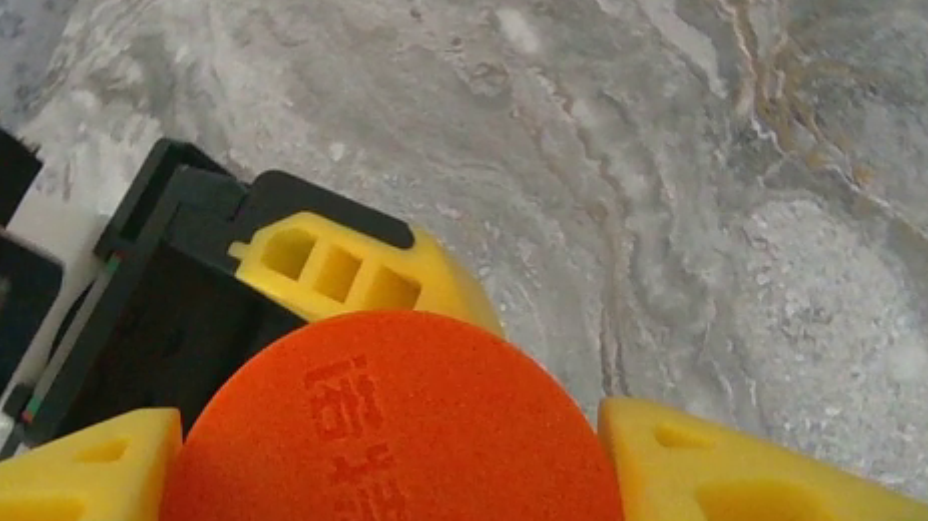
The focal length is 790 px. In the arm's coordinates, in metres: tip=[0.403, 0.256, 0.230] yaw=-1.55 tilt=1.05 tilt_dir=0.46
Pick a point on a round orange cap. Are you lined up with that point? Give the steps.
Round orange cap: pixel (393, 471)
Spot straight below the gripper: (384, 447)
Error right in the picture ≈ 0.007 m
Error up in the picture ≈ -0.003 m
Picture right, in the arm's axes = (cos(yaw), sin(yaw)) = (cos(-1.55), sin(-1.55)) = (0.021, -1.000)
Picture up, in the arm's axes = (-sin(yaw), cos(yaw)) = (1.000, 0.021)
Move = error right × picture right + error up × picture up = 0.007 × (0.021, -1.000) + (-0.003) × (1.000, 0.021) = (-0.003, -0.007) m
New position = tip + move = (0.403, 0.256) + (-0.003, -0.007) = (0.400, 0.249) m
Length of the move = √((-0.003)² + (-0.007)²) = 0.008 m
Lined up (within 0.02 m)? 0.008 < 0.02, so yes
